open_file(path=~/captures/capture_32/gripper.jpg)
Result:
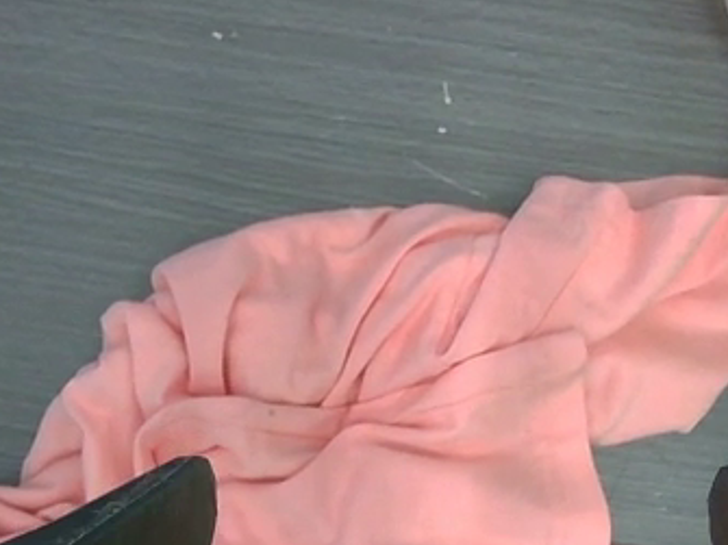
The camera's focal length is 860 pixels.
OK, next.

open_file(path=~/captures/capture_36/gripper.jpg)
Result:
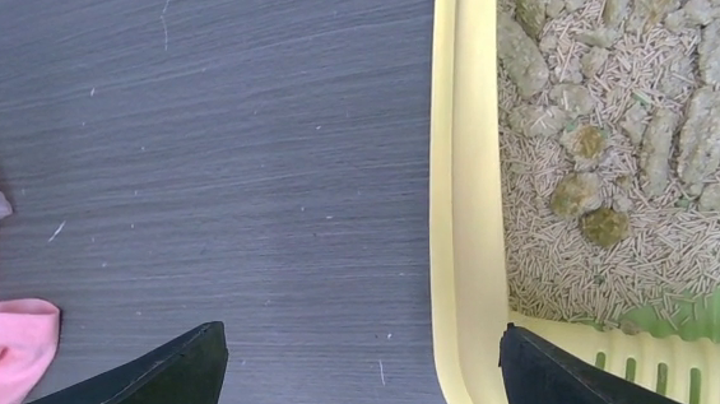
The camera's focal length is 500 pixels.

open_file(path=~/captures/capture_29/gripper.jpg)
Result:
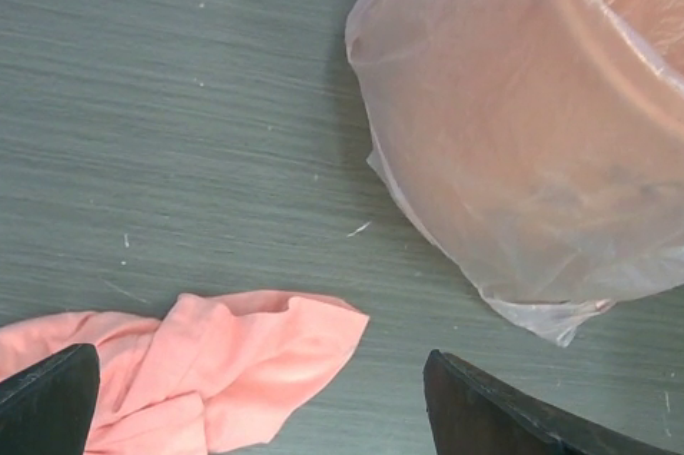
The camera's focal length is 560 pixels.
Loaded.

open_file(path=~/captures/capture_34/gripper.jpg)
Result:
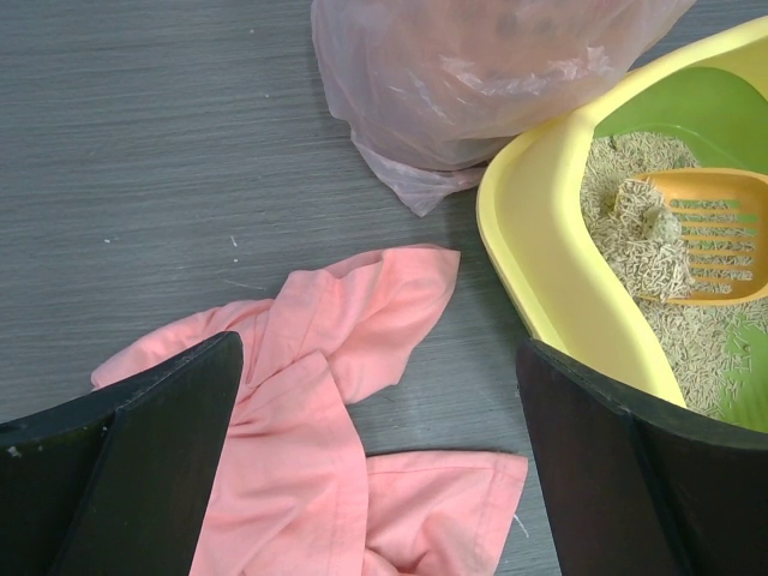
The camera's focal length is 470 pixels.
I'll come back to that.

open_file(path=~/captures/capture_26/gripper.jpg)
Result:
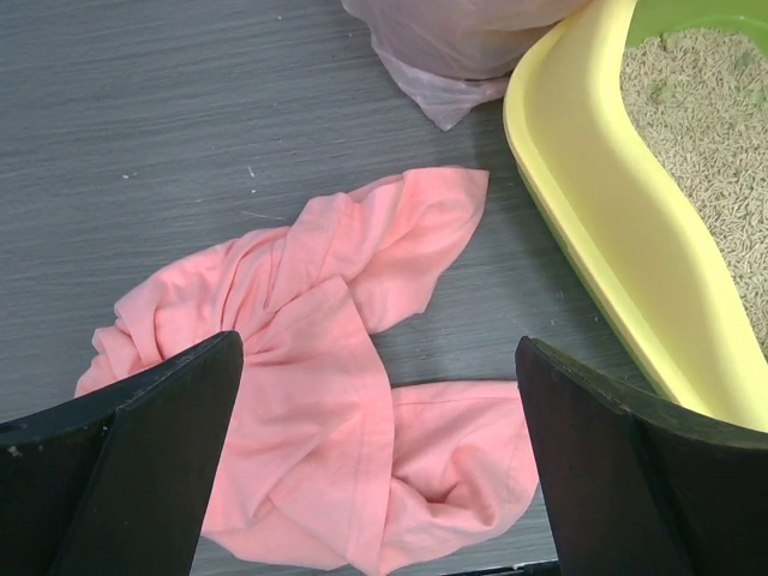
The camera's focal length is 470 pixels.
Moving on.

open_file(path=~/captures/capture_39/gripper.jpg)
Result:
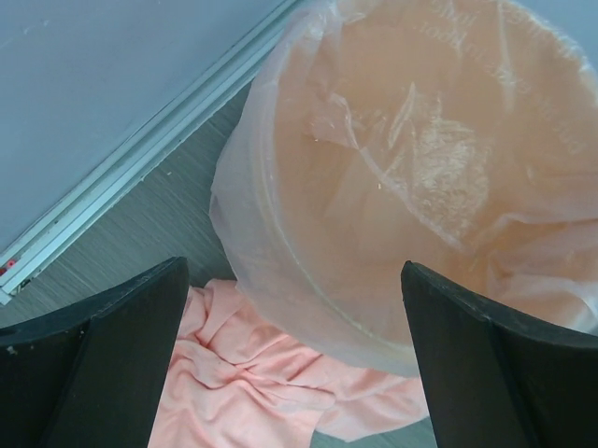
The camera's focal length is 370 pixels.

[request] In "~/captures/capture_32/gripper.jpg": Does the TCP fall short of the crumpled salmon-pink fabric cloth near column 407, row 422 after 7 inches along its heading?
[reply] No
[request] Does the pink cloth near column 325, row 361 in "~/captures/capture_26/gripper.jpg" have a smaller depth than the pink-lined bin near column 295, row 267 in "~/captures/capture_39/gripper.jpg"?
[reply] No
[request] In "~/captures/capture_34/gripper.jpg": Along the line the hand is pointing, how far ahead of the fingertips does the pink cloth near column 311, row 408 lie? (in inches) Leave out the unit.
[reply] 2.9
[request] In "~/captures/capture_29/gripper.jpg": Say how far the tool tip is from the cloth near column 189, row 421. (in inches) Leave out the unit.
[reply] 9.5
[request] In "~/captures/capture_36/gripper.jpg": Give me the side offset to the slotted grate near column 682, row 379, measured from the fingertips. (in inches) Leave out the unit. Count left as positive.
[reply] -5.1
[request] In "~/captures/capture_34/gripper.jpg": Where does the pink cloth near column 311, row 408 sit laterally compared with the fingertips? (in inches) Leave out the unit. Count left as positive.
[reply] 2.1
